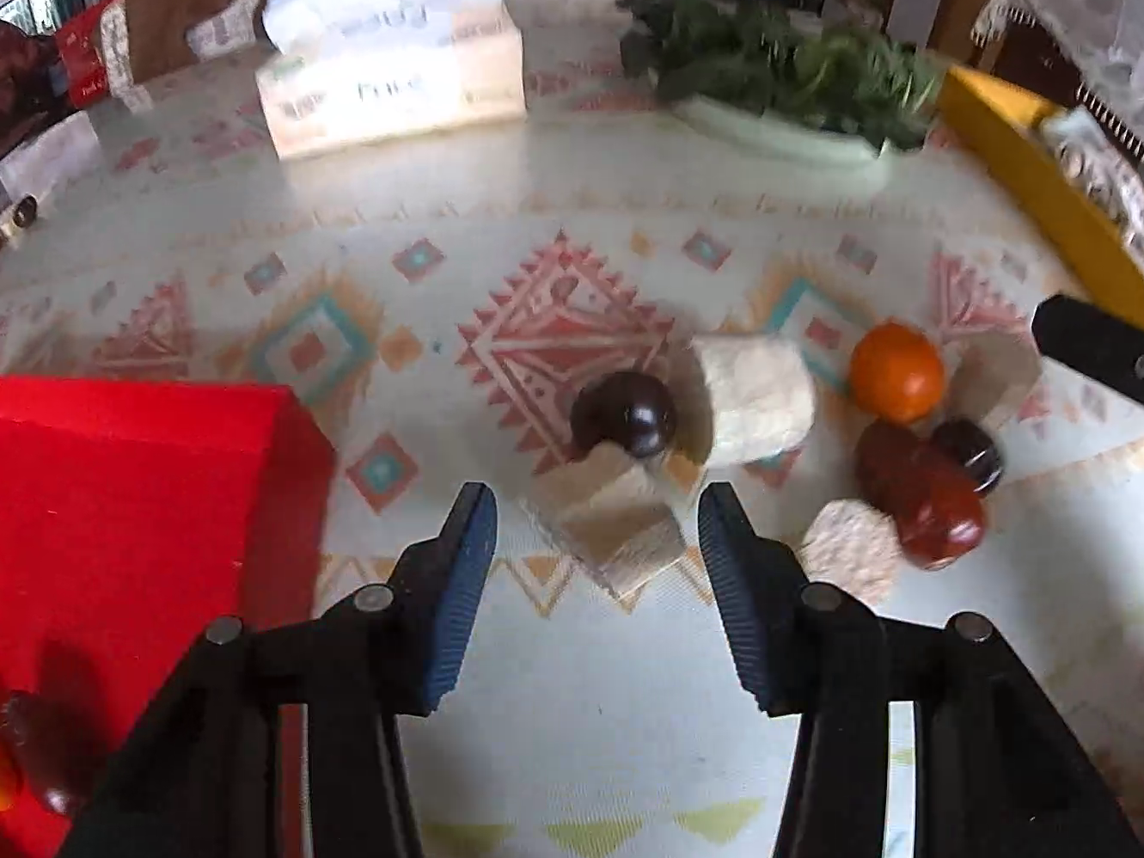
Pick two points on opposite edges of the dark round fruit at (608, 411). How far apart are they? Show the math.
Real size ~ 2.8 cm
Edge pixels: (570, 408), (677, 418)
Size in the image = sqrt((677 - 570)**2 + (418 - 408)**2) = 107 px
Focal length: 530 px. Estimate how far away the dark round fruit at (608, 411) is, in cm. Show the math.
Depth = focal length * real size / size in the image = 530 * 2.8 / 107 = 13.9 cm
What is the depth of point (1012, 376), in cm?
13.3
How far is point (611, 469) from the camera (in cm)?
11.2
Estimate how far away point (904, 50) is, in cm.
24.6
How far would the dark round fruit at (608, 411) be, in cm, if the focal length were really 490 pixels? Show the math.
Depth = focal length * real size / size in the image = 490 * 2.8 / 107 = 12.8 cm
